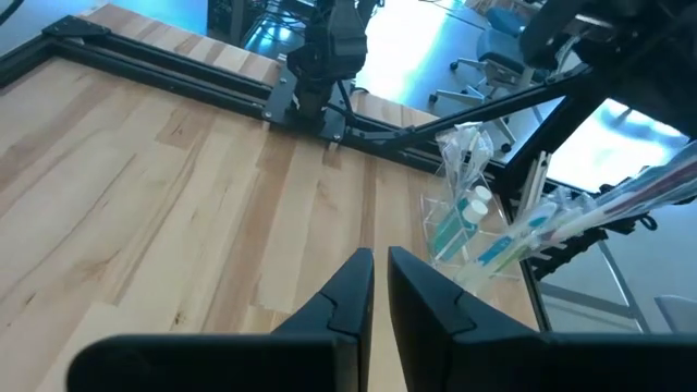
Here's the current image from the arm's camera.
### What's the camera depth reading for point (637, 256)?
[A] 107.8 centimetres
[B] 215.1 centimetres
B

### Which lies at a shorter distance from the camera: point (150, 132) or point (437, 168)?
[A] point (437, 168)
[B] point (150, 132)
B

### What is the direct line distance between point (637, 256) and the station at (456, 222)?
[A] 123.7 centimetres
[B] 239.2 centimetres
B

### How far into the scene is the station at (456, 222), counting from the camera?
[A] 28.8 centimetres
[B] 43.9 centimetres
B

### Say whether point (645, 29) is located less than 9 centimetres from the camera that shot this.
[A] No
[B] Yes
A

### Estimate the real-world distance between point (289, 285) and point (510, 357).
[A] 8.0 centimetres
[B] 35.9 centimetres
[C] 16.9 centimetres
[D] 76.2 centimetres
B

